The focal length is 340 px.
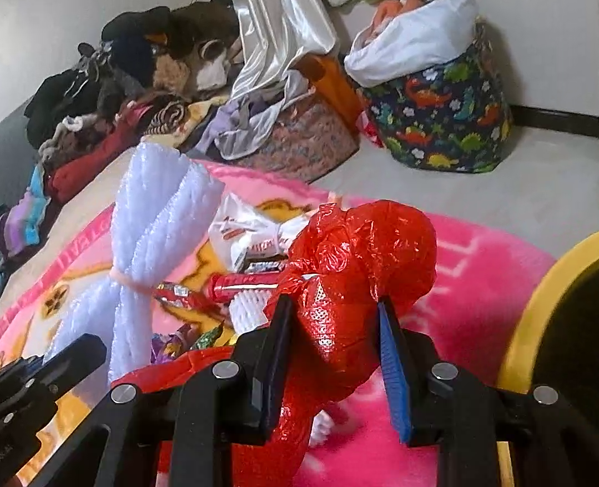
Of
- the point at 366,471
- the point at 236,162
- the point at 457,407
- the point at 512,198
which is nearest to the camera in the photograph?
the point at 457,407

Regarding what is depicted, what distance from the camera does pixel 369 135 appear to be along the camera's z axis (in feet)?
5.073

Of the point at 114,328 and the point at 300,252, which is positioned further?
the point at 114,328

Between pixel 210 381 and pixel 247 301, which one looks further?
pixel 247 301

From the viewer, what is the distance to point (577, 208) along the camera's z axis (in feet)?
2.559

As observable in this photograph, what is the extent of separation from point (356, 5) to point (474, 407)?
5.656ft

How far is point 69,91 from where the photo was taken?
4.444ft

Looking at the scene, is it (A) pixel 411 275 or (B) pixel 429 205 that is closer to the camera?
(A) pixel 411 275

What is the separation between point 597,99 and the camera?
801 millimetres

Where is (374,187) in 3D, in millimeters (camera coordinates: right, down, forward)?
(284, -210, 1257)

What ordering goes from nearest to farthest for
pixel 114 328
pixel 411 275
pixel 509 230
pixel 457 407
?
pixel 457 407 → pixel 411 275 → pixel 114 328 → pixel 509 230

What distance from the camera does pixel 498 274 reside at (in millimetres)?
252

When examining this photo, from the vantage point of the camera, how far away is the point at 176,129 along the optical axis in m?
1.526

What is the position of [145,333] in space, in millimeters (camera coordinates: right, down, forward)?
(-78, 46, 155)

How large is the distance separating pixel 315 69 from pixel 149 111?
840mm

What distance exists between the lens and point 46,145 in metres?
1.274

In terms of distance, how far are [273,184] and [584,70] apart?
47.19 inches

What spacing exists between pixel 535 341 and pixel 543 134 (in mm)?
1326

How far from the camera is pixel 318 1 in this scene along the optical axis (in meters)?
1.314

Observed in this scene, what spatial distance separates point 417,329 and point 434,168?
3.440 ft

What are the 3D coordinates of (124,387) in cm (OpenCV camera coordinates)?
(-4.4, 3.6, 7.2)

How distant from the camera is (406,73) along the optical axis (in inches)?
35.18

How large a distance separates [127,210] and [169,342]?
0.566ft
